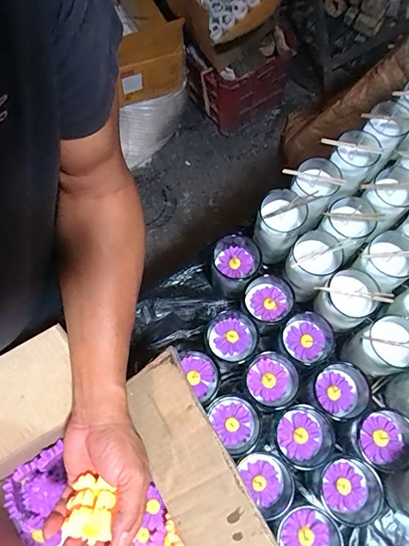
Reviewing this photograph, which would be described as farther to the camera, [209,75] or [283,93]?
[283,93]

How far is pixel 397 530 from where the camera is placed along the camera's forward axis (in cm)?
49.8

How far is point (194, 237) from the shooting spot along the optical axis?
1539mm

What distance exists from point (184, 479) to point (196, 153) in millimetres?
1347

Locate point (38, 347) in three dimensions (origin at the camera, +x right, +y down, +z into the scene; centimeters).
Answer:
(-18.3, 8.3, 42.1)

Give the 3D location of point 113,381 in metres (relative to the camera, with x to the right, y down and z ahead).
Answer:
(-0.093, 0.111, 0.390)

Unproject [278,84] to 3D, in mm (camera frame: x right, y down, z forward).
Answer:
(298, -756, 1529)

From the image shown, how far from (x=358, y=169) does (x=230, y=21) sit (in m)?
0.850

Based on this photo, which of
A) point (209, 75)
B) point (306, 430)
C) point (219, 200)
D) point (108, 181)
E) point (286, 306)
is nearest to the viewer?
point (108, 181)

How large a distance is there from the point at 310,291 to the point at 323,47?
132.6cm

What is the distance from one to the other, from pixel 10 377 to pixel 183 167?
1.245 m

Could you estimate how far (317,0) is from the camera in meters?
1.421

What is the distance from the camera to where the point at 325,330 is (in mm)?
525

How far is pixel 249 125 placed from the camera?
156.9 centimetres

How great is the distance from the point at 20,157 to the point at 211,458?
1.000ft

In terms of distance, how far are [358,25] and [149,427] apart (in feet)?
5.447

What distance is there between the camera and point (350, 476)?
46.6 cm

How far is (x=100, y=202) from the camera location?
1.241 ft

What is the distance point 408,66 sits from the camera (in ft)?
2.856

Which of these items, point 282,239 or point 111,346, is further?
point 282,239

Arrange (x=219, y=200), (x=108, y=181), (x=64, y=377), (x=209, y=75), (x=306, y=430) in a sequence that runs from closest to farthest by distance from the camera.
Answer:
(x=108, y=181), (x=64, y=377), (x=306, y=430), (x=209, y=75), (x=219, y=200)

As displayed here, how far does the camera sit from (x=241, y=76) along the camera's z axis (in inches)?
52.01

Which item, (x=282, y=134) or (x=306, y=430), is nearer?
(x=306, y=430)
